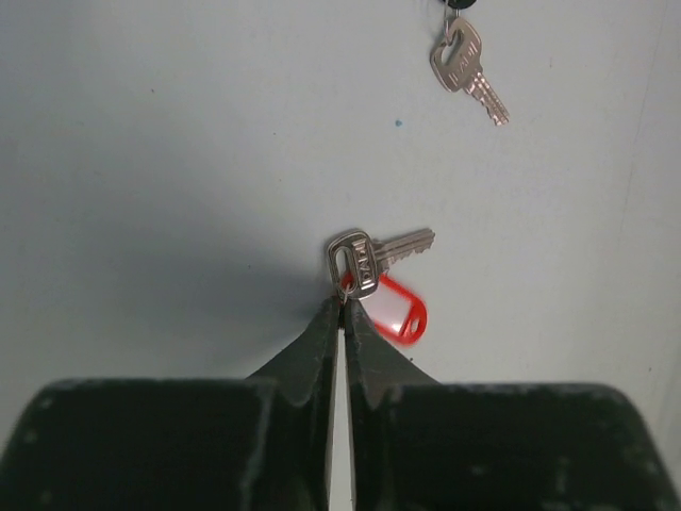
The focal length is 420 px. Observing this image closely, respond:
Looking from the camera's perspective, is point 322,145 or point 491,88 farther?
point 491,88

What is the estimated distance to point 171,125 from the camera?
0.369ft

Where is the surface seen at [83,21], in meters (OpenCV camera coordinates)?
(-0.062, -0.056, 0.097)

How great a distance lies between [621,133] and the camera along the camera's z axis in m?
0.256

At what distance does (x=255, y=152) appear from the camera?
127 mm

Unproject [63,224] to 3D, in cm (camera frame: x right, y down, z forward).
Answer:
(-7.0, -0.9, 10.3)

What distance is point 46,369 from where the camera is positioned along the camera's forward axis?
0.351 feet

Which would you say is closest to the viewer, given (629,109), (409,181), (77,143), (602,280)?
(77,143)

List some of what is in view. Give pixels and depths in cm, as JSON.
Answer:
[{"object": "red plastic tag", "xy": [389, 308], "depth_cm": 17.2}]

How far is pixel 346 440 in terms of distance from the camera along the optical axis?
51 mm

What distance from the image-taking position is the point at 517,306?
0.747ft

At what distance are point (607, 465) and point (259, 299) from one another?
117mm

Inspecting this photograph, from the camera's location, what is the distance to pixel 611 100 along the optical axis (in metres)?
0.241

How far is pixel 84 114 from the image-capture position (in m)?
0.101

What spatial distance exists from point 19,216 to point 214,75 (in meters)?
0.061

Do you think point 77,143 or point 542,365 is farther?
point 542,365

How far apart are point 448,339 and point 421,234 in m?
0.057

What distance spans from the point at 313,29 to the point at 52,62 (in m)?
0.072
